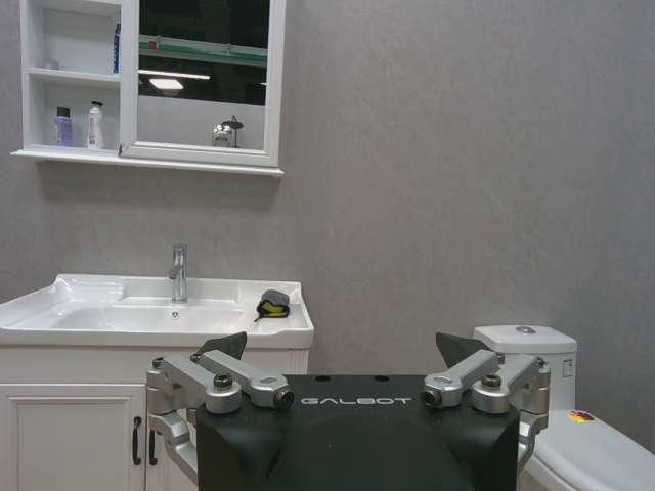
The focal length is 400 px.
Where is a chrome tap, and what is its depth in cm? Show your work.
Position in the image: (178, 271)
Edge pixels: (177, 244), (177, 303)
Size in the image = 303 - 244 = 59 px
Physical size: about 19.5 cm
Depth = focal length * physical size / size in the image = 400 * 19.5 / 59 = 132.2 cm
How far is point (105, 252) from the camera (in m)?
1.335
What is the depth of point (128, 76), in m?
1.183
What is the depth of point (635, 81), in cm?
149.8
